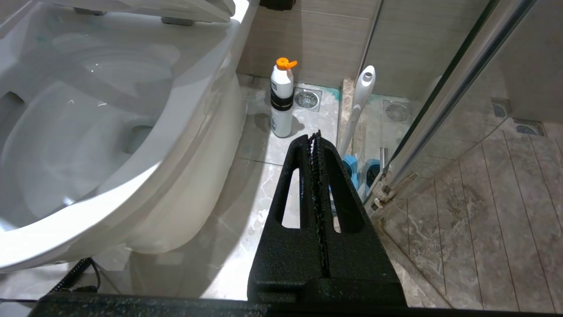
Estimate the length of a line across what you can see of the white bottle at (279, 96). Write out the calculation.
Physical size ≈ 6.0 cm
Opposite edges: (270, 96), (292, 98)
Size in the image = sqrt((292 - 270)^2 + (98 - 96)^2) = 22 px
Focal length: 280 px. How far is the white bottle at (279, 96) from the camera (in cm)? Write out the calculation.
Distance from the camera = focal length * physical size / size in the image = 280 * 6.0 / 22 = 76.4 cm
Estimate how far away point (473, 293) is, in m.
0.69
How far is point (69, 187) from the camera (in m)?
0.51
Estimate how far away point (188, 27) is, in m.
0.54
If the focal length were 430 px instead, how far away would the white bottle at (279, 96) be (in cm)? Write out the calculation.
Distance from the camera = focal length * physical size / size in the image = 430 * 6.0 / 22 = 117.3 cm
